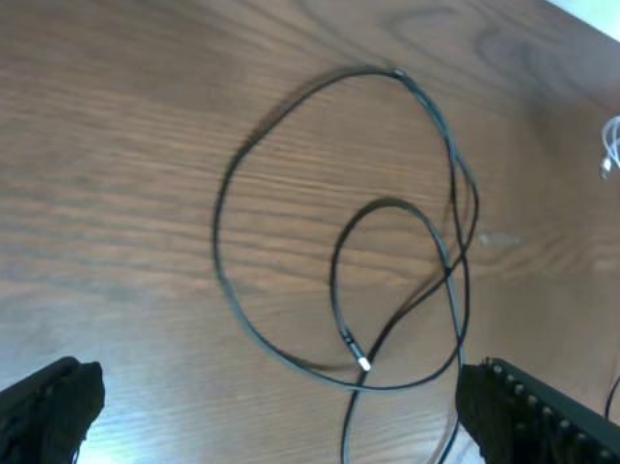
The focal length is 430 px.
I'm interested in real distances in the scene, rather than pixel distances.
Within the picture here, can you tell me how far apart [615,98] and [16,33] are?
2.546 feet

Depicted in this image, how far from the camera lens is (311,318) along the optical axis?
0.364m

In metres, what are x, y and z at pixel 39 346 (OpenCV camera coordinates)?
(-0.164, 0.070, 0.249)

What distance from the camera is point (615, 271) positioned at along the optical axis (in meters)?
0.691

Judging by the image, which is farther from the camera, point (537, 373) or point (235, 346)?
point (537, 373)

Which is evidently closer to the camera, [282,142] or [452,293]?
[282,142]

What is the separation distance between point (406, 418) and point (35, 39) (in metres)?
0.439

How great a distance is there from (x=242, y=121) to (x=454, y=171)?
0.249 meters

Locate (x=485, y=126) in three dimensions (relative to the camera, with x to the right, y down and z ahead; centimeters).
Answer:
(19.5, -11.8, 49.5)

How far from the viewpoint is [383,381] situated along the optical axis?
1.354ft

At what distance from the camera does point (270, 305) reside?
0.341 m

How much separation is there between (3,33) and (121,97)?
0.071 meters

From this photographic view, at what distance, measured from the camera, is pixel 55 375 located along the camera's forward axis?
81mm

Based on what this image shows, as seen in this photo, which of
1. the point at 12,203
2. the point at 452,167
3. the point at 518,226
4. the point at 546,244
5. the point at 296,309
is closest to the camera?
the point at 12,203

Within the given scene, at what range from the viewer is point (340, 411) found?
385 mm

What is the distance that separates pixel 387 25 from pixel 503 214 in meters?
0.257

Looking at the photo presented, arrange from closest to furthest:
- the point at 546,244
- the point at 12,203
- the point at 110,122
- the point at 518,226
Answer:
the point at 12,203
the point at 110,122
the point at 518,226
the point at 546,244

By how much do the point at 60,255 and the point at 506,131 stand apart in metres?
0.483

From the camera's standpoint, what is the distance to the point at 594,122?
0.642 m

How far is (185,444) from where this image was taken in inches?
11.93

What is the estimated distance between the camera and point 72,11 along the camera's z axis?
0.838ft

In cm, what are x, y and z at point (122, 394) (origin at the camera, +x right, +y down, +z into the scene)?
(-12.5, 10.8, 27.8)

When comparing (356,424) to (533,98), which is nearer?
(356,424)
